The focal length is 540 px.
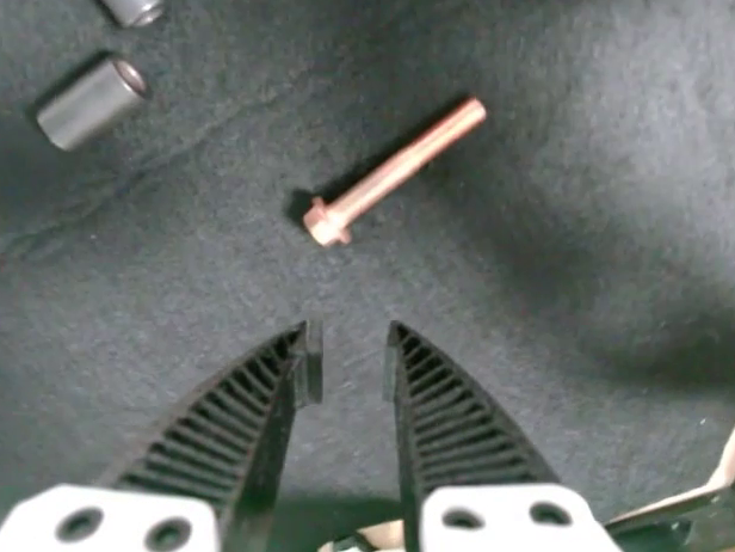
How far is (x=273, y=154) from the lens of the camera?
0.631 feet

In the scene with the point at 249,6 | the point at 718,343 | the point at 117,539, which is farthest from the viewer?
the point at 718,343

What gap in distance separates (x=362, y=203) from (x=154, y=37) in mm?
87

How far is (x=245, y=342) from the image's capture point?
0.752 feet

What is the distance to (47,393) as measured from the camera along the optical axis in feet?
0.789

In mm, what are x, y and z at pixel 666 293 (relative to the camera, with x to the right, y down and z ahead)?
(119, 7, 221)

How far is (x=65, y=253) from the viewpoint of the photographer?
0.686ft

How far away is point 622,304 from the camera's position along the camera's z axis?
8.78 inches

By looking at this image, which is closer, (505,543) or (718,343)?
(505,543)

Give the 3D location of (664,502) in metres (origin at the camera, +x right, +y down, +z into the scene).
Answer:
(0.145, 0.111, 0.274)

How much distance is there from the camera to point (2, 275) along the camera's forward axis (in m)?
0.213

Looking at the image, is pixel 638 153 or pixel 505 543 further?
pixel 638 153

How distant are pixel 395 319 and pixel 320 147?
77 mm

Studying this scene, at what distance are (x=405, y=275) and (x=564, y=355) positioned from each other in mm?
79

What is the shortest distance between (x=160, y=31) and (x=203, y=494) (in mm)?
152

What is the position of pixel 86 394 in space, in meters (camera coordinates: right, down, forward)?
(-0.126, 0.053, 0.241)

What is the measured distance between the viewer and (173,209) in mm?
201

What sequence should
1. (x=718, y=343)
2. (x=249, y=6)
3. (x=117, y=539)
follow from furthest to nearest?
(x=718, y=343) → (x=249, y=6) → (x=117, y=539)

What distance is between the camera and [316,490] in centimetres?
26.9

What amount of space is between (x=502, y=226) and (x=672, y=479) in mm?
162

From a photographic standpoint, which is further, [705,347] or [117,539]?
[705,347]

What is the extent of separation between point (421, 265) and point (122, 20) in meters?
0.133

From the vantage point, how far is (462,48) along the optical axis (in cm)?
17.8
